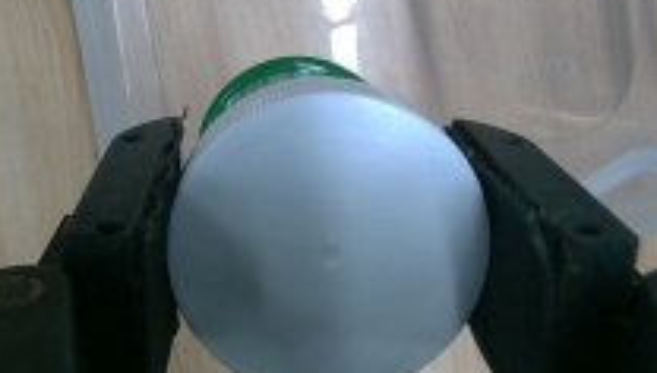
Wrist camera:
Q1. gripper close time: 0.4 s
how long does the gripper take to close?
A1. the gripper close time is 0.4 s.

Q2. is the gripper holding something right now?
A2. yes, there's an object held between its two jaws.

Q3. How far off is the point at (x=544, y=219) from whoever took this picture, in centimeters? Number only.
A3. 7.9

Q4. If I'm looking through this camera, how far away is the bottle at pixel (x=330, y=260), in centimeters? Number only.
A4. 8.6

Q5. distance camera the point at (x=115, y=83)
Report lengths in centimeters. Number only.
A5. 23.5

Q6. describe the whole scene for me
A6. two black gripper jaws are holding a round container with a smooth silvery-grey lid, and a bit of green shows behind the lid. behind it there's a clear plastic tray or bin on a light wood-grain surface.

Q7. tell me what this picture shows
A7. a close-up of a black gripper holding a container with a round grey lid and some green behind it, over a clear plastic bin and a wood-look surface.

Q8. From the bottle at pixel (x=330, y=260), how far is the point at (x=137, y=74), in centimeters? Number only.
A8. 17.2

